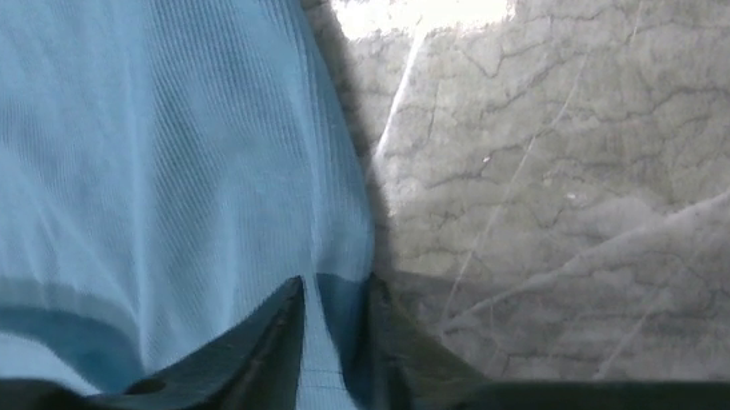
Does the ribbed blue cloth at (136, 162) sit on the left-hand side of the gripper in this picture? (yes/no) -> yes
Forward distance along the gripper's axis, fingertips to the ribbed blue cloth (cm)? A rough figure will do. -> approximately 5 centimeters
